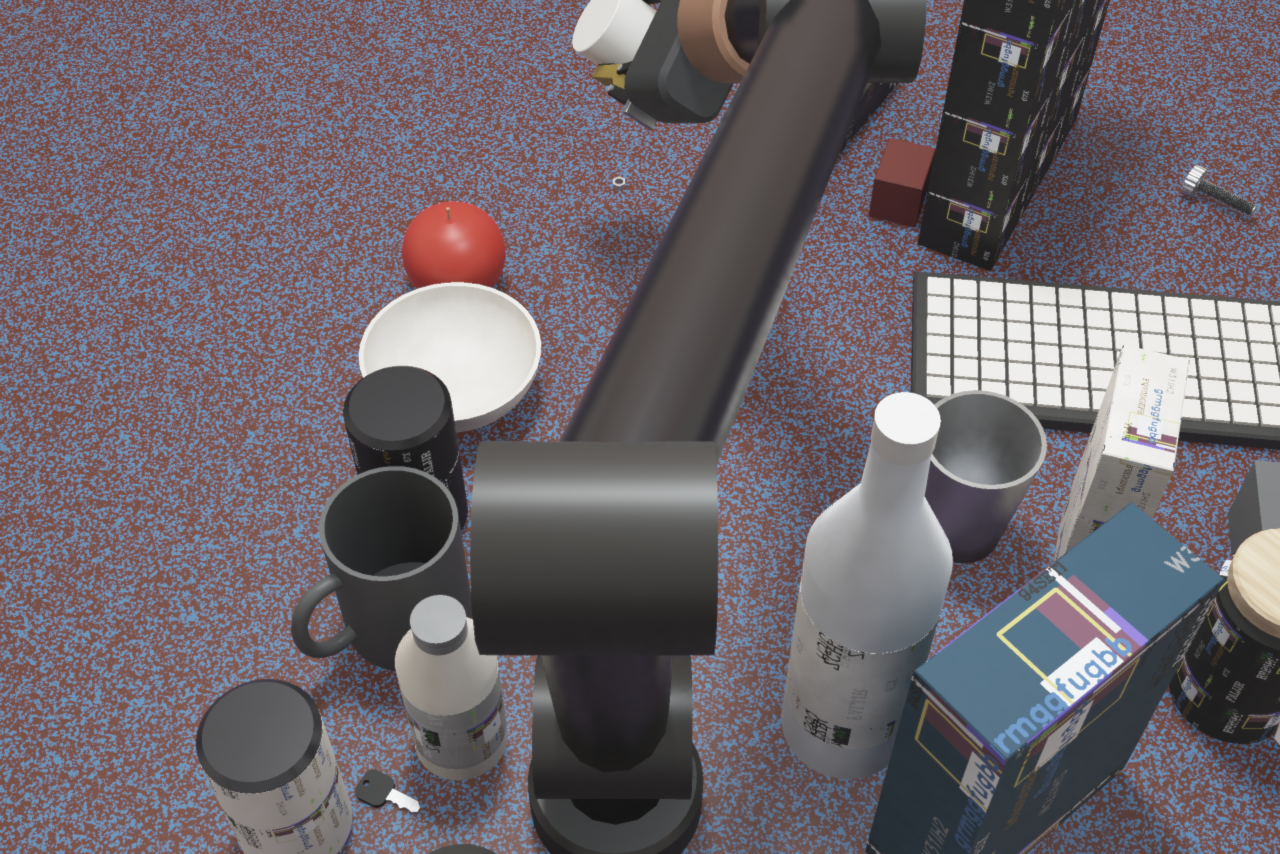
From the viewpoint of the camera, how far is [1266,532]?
35.53 inches

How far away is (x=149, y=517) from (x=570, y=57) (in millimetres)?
542

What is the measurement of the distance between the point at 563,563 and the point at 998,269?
75.0 cm

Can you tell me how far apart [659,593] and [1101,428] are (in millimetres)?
481

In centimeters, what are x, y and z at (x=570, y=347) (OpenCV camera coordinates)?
(-5.0, -5.8, 116.4)

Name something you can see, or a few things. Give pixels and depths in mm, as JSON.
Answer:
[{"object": "block", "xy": [901, 182], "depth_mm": 1208}, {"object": "cylinder", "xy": [612, 30], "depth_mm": 1063}]

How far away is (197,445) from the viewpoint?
3.644 ft

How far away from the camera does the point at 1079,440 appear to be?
43.76 inches

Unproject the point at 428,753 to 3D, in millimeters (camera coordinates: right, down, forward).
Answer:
(-123, 191, 939)

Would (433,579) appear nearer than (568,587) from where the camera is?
No

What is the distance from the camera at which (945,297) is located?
1.174m

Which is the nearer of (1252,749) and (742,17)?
(742,17)

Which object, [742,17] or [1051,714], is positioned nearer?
[1051,714]

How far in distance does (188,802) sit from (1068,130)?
2.749 ft

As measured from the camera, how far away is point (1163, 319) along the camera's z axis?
116.0cm

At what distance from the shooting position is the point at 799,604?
867 millimetres

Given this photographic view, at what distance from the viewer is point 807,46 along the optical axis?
787 mm

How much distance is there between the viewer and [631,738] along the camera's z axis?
0.764m
